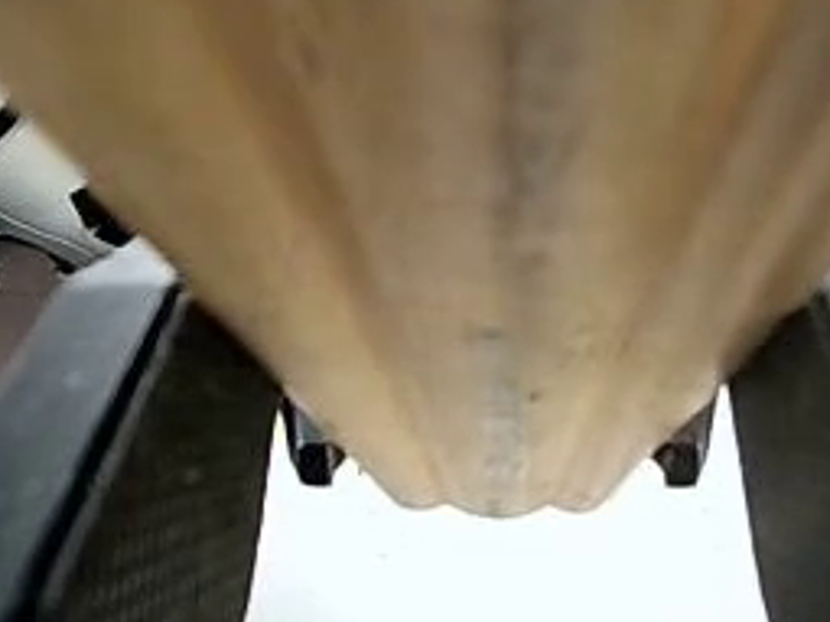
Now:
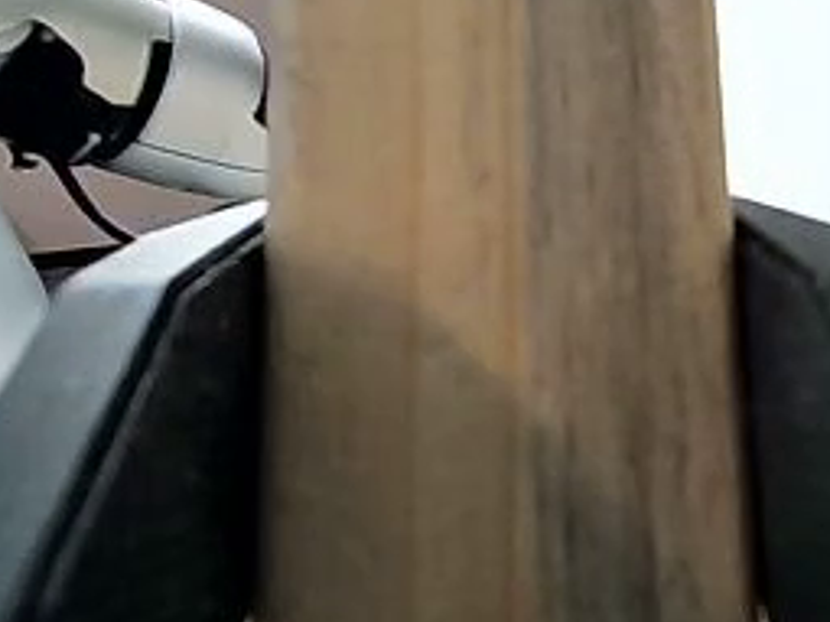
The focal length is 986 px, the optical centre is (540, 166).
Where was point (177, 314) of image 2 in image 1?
on the gripper
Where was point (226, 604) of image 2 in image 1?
on the gripper
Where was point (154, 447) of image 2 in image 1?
on the gripper
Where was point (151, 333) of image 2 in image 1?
on the gripper
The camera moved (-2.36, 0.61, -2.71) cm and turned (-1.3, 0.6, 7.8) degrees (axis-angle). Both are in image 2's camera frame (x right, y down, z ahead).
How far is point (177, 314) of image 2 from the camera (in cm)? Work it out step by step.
Match in image 1: it moves with the camera, so can't triangulate
Estimated depth ≈ 7.1 cm
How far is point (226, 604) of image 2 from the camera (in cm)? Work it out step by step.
Match in image 1: it moves with the camera, so can't triangulate
Estimated depth ≈ 7.6 cm
